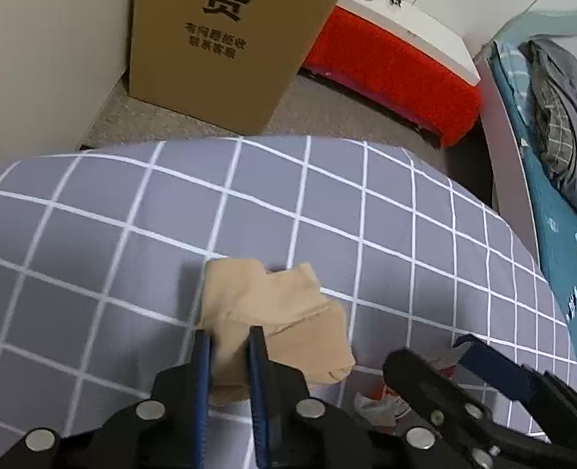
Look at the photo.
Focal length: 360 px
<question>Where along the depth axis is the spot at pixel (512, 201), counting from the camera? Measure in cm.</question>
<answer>100</answer>
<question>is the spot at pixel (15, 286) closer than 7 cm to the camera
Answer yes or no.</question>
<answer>No.</answer>
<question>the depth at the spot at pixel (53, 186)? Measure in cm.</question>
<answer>14</answer>
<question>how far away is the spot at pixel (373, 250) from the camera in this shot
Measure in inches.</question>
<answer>8</answer>
